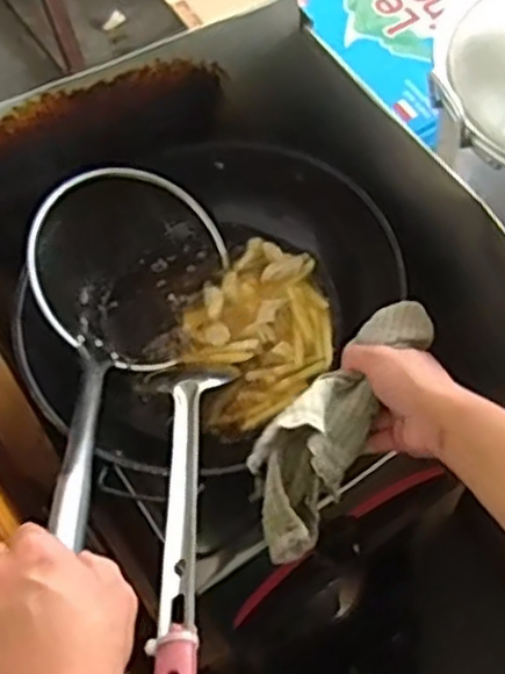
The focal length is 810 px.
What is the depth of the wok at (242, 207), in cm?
75.0
